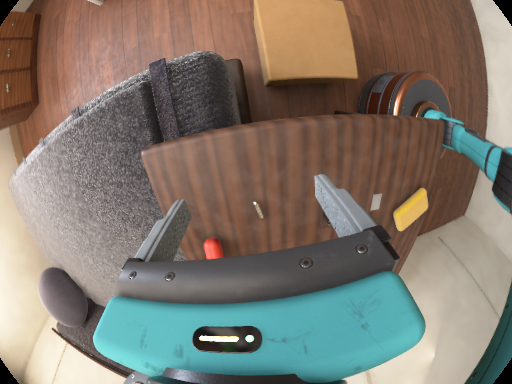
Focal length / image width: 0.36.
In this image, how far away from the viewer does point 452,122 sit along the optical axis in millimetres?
410

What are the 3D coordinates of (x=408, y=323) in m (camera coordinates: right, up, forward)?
(0.039, -0.034, 0.026)

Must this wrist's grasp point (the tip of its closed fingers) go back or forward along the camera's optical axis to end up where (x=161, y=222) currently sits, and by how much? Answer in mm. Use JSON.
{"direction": "back", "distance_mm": 32}

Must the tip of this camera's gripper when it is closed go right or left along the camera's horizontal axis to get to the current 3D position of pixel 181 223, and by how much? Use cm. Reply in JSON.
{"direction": "left", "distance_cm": 5.4}

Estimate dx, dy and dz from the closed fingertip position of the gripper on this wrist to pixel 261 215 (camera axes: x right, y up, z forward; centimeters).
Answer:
(1.9, -5.2, 29.1)

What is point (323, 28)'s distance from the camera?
22.19 inches

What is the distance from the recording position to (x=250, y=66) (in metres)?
0.918

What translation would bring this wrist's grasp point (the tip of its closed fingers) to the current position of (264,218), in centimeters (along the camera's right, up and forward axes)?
(2.7, -6.2, 30.9)

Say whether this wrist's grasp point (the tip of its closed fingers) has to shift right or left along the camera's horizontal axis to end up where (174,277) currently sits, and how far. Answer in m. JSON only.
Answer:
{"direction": "left", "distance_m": 0.025}

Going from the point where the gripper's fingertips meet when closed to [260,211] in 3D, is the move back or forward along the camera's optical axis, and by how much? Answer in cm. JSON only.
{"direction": "forward", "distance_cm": 28.7}

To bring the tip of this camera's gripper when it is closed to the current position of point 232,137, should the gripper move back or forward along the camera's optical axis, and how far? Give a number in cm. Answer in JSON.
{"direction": "forward", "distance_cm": 21.5}

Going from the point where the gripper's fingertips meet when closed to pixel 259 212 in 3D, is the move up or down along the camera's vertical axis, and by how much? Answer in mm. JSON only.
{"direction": "down", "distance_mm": 44}

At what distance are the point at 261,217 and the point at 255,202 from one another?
1.75 inches

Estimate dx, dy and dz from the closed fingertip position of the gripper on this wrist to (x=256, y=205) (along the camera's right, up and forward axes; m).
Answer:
(0.007, -0.027, 0.277)

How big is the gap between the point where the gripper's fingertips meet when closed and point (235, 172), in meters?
0.259

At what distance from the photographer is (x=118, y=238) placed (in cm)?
66.2

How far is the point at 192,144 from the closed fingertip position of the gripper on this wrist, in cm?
27.7

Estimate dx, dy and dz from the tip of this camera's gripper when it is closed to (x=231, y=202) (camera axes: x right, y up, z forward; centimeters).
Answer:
(-5.3, -2.1, 28.6)
